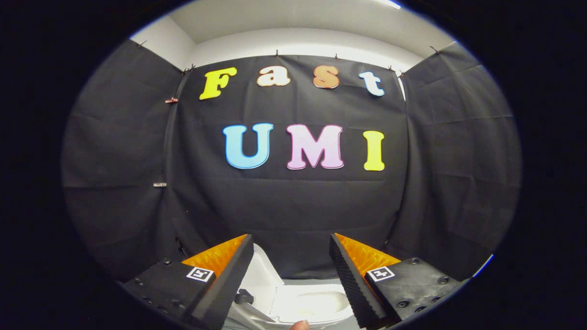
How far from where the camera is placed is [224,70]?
95.0 cm

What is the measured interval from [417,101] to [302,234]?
1445 millimetres

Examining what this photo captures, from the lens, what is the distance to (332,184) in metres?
0.926

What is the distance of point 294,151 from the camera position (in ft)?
3.044

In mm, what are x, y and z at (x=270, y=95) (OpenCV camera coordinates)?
(-149, -523, 949)

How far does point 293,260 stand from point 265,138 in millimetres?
939

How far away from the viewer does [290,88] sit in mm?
962

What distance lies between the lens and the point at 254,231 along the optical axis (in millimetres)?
883

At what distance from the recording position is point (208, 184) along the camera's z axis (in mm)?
877

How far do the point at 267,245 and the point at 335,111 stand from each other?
1088 mm

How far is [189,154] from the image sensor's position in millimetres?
883

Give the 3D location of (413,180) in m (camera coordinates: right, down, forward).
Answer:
(0.894, 0.122, 0.930)

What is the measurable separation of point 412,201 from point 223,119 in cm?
147.9

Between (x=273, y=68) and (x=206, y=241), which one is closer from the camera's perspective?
(x=206, y=241)

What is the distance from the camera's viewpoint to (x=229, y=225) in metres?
0.878

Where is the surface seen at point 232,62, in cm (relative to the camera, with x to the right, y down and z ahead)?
(-49.2, -95.9, 95.9)

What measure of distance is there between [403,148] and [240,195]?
3.944 feet

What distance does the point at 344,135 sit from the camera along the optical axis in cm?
95.8

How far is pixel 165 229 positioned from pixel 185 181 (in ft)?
1.484

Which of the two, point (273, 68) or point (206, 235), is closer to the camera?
point (206, 235)
